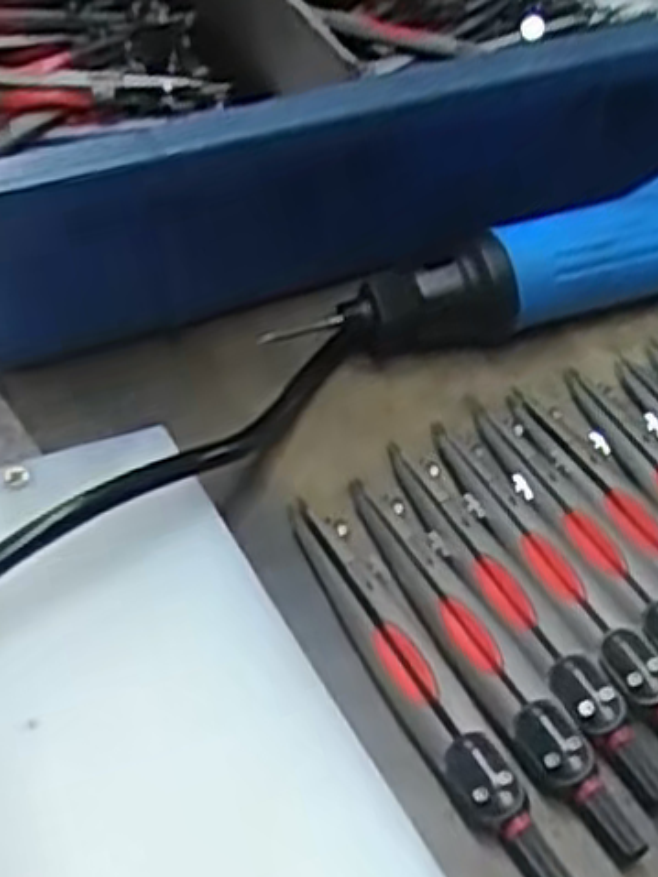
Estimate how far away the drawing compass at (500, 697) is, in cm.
32.0
